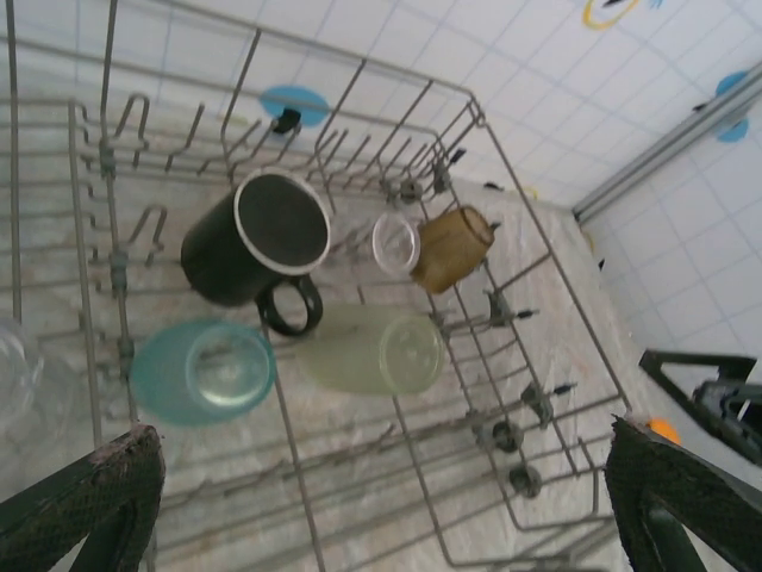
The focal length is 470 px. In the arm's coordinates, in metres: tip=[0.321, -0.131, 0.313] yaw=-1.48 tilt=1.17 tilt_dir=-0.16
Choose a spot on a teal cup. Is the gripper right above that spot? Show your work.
Teal cup: at (203, 372)
Where the gripper would land: (154, 568)
Gap right in the picture ≈ -0.013 m (measured parallel to the ground, though from here the point appears right of the landing spot)
Gap up in the picture ≈ 0.097 m
Picture right, in the arm's axes = (cos(yaw), sin(yaw)) = (cos(-1.48), sin(-1.48)) = (0.091, -0.996)
Picture up, in the arm's axes = (-sin(yaw), cos(yaw)) = (0.996, 0.091)
Move = gap right * picture right + gap up * picture up = -0.013 * (0.091, -0.996) + 0.097 * (0.996, 0.091) = (0.095, 0.022) m
Target = tip + move = (0.321, -0.131) + (0.095, 0.022) = (0.416, -0.109) m
Length of the move = sqrt(0.095^2 + 0.022^2) = 0.098 m
Lined up (within 0.02 m)? 0.098 >= 0.02, so no
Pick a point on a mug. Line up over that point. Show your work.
Mug: at (256, 238)
Where the gripper would land: (154, 568)
Gap right in the picture ≈ -0.003 m
Gap up in the picture ≈ 0.184 m
Picture right, in the arm's axes = (cos(yaw), sin(yaw)) = (cos(-1.48), sin(-1.48)) = (0.091, -0.996)
Picture up, in the arm's axes = (-sin(yaw), cos(yaw)) = (0.996, 0.091)
Move = gap right * picture right + gap up * picture up = -0.003 * (0.091, -0.996) + 0.184 * (0.996, 0.091) = (0.183, 0.020) m
Target = tip + move = (0.321, -0.131) + (0.183, 0.020) = (0.504, -0.111) m
Length of the move = sqrt(0.183^2 + 0.020^2) = 0.184 m
Lined up before moving (within 0.02 m)? 0.184 >= 0.02, so no
